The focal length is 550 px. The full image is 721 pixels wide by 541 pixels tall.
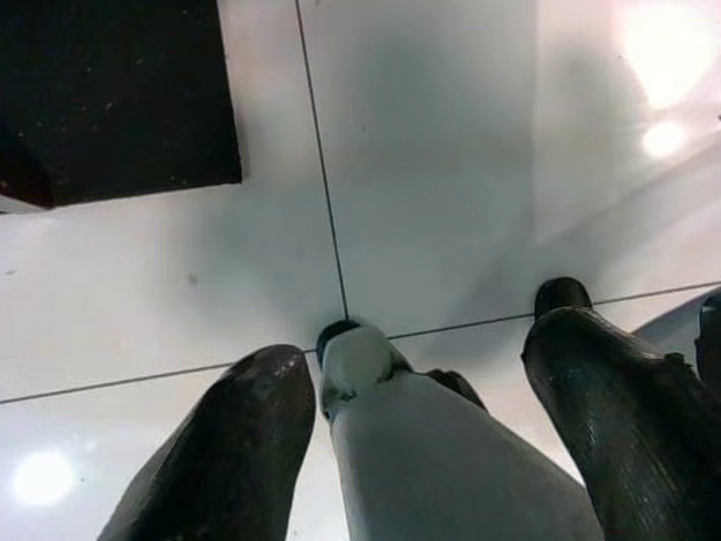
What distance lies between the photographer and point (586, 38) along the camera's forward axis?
632mm

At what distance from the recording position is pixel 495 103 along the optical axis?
0.620 meters

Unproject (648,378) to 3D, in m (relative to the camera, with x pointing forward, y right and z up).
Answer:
(0.071, 0.039, -0.014)

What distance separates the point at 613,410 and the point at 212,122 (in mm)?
569

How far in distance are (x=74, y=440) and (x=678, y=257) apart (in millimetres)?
718

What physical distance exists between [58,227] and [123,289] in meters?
0.094

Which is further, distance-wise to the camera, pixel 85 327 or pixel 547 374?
pixel 85 327

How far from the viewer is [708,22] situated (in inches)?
25.58

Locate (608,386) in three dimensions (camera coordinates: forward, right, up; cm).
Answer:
(7.6, 3.5, -1.6)

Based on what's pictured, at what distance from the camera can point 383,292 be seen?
611 mm

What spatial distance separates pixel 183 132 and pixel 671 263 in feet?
1.887

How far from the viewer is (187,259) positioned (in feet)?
1.960

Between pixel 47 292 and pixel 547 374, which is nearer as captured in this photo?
pixel 547 374

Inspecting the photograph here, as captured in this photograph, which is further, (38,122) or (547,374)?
(38,122)

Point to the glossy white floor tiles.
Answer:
[453,131]

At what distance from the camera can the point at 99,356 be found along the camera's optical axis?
59.4 cm

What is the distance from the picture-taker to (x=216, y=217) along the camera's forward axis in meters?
0.599

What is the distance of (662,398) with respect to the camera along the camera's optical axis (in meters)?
0.067
